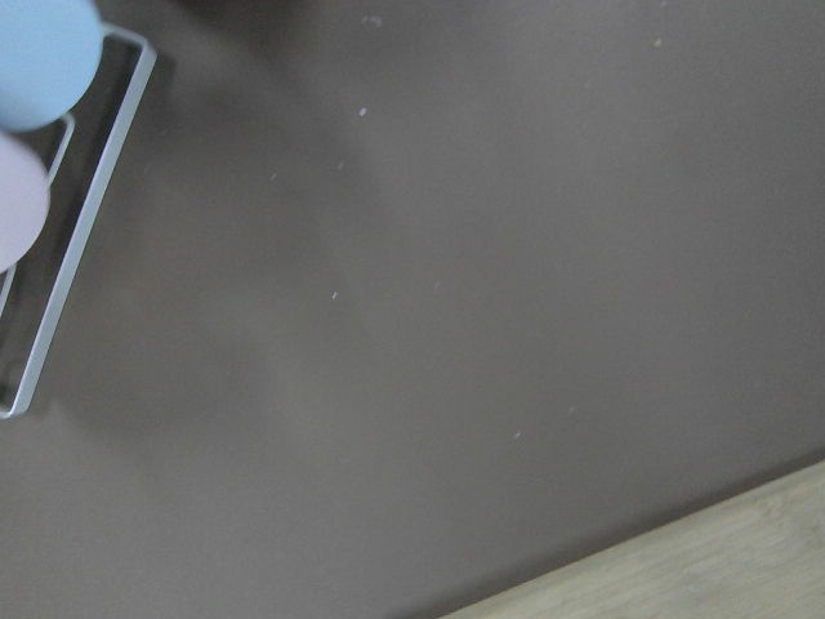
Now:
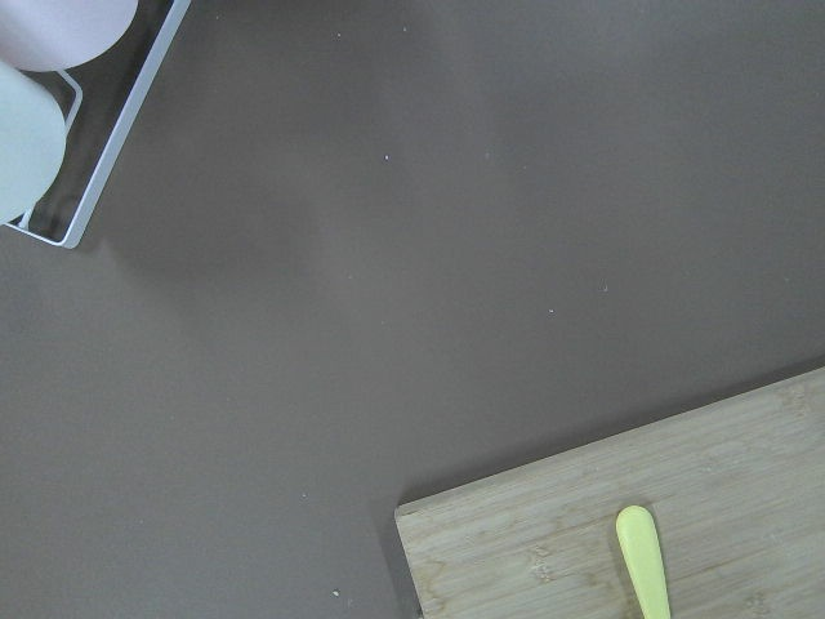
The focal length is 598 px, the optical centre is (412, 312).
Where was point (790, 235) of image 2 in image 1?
[802, 236]
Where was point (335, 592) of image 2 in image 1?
out of view
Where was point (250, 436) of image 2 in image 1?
[259, 478]
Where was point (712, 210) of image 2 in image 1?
[720, 216]
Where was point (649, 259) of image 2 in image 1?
[658, 270]
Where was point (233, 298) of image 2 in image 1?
[232, 338]
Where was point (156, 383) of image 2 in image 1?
[158, 430]
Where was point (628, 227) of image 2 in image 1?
[635, 238]
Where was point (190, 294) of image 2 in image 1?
[186, 337]
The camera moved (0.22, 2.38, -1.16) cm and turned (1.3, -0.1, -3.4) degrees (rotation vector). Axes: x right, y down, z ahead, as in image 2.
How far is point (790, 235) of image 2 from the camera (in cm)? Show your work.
In image 1: (802, 236)
Lens distortion: small
With the camera's turn undone = (802, 236) rotated by (-1.3, 0.1, 3.4) degrees = (806, 273)
Parallax in y = 273 - 235 = 38 px
Pixels from centre = 273 - 312 = -39 px
Depth = (focal length * move down - pixels from centre * move ahead) / parallax = (598 * 2.38 - (-39) * (-1.16)) / 38 = (1423.24 - 45.24) / 38 = 1378 / 38 = 36.3 cm
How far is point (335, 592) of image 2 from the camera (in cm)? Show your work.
In image 1: out of view, so can't triangulate
Depth ~ 34.3 cm
